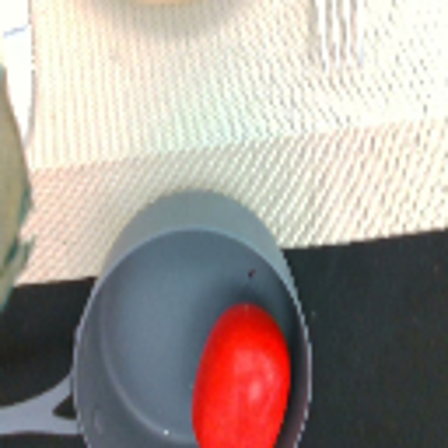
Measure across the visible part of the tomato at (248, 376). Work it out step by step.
Physical span ≈ 4.6 cm
Edge pixels: (197, 376), (288, 376)
Span in pixels = 288 - 197 = 91 px
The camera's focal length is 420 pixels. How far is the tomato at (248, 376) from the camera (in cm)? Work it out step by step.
Distance from the camera = focal length × physical span / span in pixels = 420 × 4.6 / 91 = 21.2 cm
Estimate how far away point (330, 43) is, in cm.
19.8
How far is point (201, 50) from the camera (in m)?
0.202
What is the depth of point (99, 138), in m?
0.212
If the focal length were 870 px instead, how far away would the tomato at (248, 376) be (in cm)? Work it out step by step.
Distance from the camera = focal length × physical span / span in pixels = 870 × 4.6 / 91 = 44.0 cm
